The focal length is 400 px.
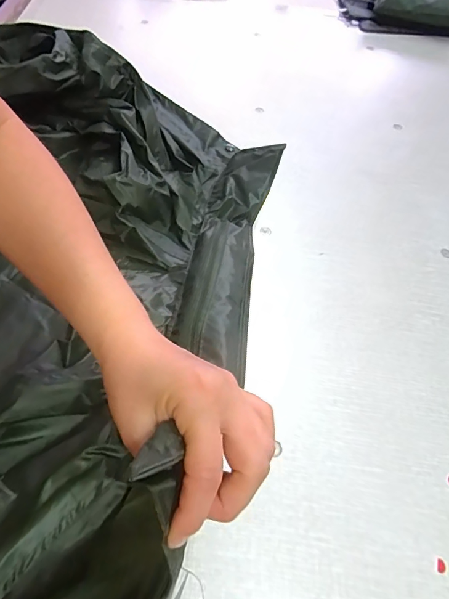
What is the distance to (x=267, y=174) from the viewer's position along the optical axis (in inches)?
18.63

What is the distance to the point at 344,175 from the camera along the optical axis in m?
0.578

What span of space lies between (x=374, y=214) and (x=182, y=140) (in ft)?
0.913

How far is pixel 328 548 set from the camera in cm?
34.8

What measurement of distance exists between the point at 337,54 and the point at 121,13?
477 millimetres

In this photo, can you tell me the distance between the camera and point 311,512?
35.8cm

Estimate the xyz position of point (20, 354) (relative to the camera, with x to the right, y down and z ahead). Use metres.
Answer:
(-0.196, 0.050, 0.365)

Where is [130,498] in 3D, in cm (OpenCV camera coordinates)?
(-6.2, 12.5, 26.7)

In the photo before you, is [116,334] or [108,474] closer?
[116,334]

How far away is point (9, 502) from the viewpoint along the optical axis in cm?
28.8

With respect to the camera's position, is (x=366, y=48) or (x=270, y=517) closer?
(x=270, y=517)

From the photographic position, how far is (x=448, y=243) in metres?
0.538

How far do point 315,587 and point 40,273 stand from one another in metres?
0.307

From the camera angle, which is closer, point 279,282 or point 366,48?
point 279,282

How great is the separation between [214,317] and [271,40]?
773mm

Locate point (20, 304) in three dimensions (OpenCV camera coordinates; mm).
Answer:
(-210, 4, 386)

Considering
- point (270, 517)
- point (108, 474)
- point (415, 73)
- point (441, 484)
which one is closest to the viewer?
point (108, 474)

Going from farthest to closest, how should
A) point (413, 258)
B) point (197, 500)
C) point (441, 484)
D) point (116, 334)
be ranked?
1. point (413, 258)
2. point (441, 484)
3. point (116, 334)
4. point (197, 500)

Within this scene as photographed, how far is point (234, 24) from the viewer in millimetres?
833

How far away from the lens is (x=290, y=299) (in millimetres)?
453

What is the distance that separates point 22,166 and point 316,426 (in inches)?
13.14

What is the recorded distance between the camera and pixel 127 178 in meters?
0.407

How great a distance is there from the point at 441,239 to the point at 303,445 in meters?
0.333
